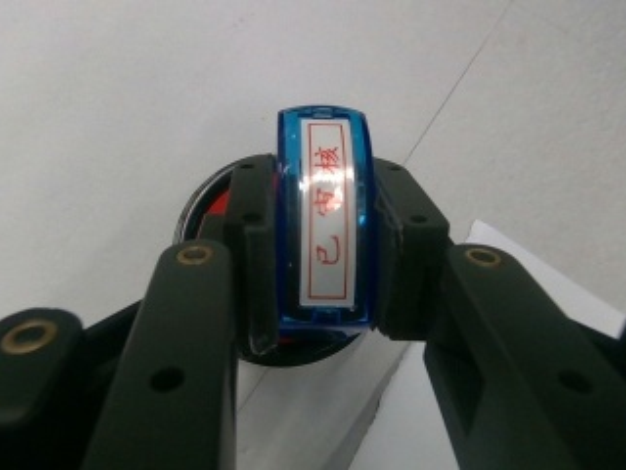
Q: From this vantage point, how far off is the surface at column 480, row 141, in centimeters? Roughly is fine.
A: It's about 17 centimeters away.
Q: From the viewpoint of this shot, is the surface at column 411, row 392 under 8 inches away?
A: Yes
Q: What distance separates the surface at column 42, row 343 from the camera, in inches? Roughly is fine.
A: It's 2 inches away.
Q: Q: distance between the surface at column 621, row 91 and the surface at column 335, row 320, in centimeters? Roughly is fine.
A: Just about 17 centimeters.
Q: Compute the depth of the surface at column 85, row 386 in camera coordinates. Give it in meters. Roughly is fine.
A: 0.06 meters.
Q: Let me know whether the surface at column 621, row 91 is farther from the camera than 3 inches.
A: Yes
